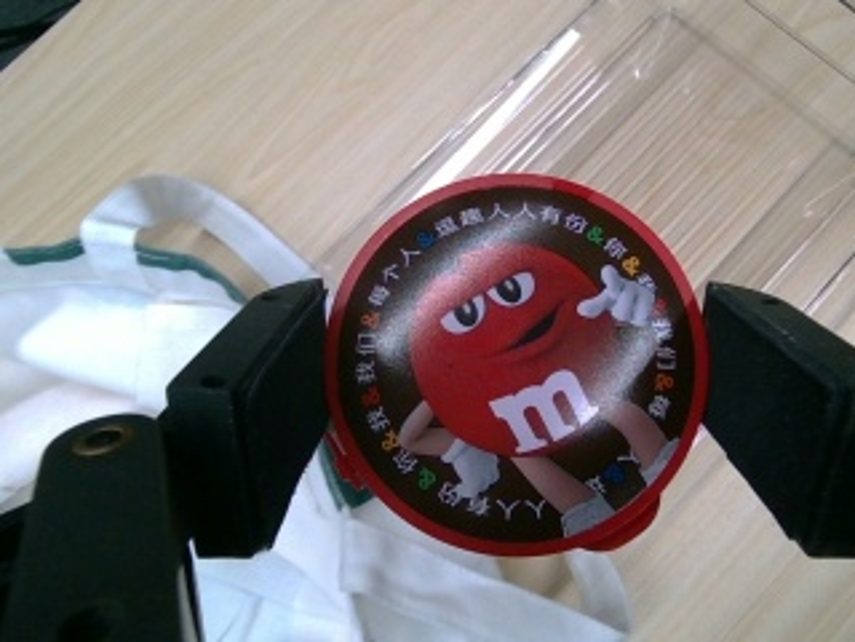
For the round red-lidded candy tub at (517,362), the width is 0.065 m.
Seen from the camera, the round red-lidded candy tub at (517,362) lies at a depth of 0.097 m.
